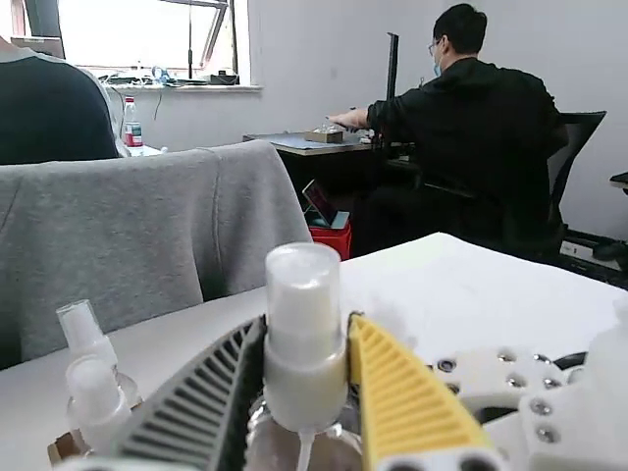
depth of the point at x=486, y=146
55.8 inches
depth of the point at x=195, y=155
20.6 inches
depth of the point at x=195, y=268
22.0 inches
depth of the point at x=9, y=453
14.1 inches
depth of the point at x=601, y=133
84.0 inches
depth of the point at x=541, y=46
92.2 inches
